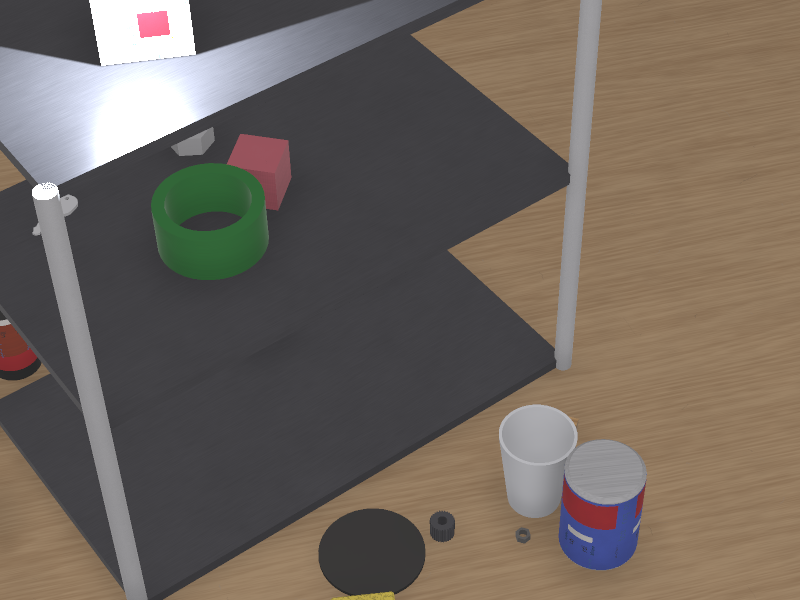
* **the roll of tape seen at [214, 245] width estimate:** 10 centimeters
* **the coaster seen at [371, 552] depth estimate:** 160 centimeters
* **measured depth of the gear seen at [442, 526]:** 160 centimeters
